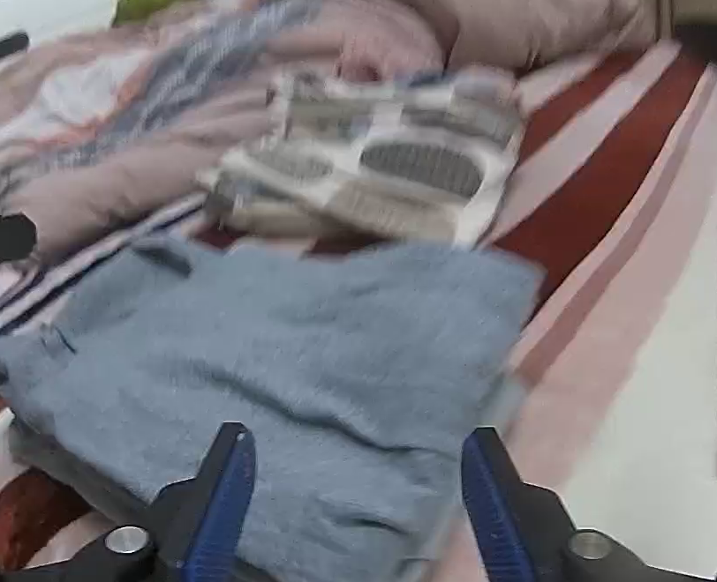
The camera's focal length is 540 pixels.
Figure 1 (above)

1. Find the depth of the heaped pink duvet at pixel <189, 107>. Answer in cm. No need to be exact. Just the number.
74
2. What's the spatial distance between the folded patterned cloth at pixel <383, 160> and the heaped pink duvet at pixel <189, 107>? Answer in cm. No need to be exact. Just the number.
40
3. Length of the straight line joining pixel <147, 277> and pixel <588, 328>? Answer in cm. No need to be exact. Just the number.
31
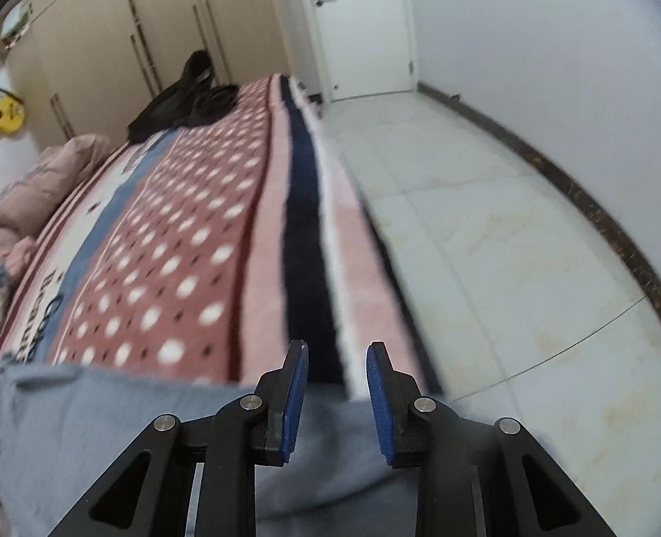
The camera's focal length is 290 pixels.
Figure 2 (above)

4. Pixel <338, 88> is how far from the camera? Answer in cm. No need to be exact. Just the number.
212
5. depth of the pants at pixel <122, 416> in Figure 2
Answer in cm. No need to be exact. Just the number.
13
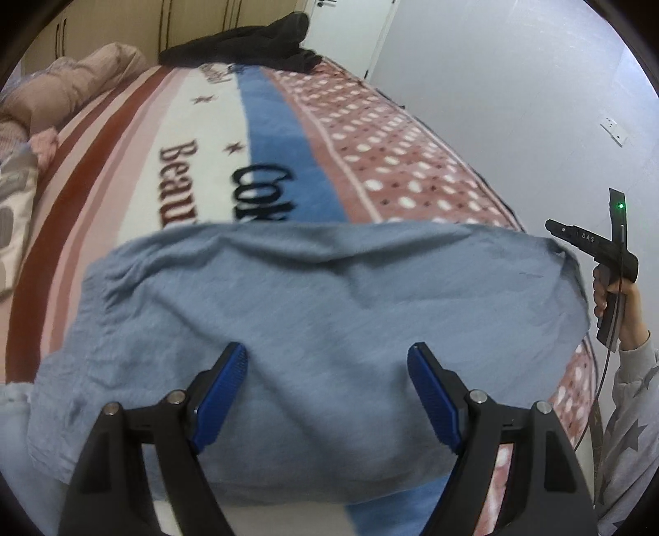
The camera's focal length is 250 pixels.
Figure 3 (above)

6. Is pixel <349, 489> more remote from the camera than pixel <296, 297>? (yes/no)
no
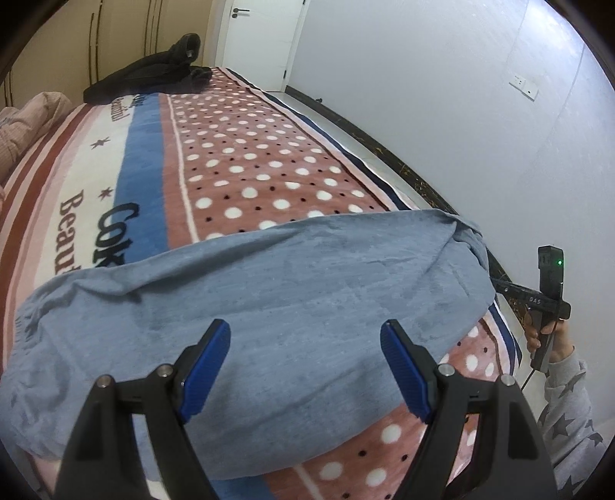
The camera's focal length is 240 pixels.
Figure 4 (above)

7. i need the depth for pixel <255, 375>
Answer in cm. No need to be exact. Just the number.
15
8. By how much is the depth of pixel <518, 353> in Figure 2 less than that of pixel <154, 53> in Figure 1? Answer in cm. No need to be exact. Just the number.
22
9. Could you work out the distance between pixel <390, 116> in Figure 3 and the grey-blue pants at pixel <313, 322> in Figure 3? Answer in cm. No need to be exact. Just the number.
48
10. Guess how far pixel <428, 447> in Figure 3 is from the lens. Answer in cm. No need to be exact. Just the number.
12
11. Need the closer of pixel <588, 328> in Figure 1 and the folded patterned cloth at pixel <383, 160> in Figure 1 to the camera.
pixel <588, 328> in Figure 1
